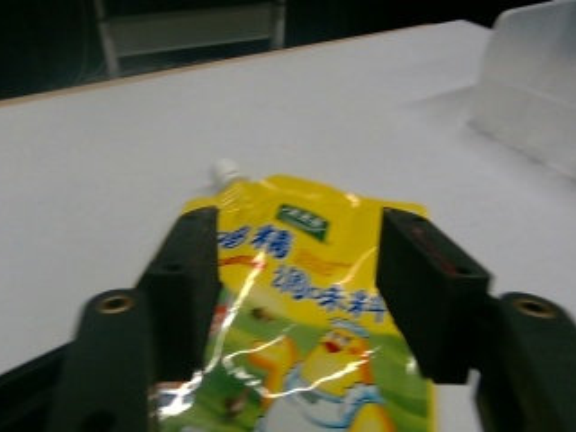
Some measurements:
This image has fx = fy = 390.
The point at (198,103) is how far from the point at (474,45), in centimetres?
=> about 40.2 cm
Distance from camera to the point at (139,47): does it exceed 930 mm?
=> yes
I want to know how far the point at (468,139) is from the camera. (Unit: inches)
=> about 14.1 in
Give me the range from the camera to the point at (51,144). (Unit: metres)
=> about 0.309 m
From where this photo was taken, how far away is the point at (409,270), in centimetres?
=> about 8.8 cm
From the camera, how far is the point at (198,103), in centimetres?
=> about 37.7 cm
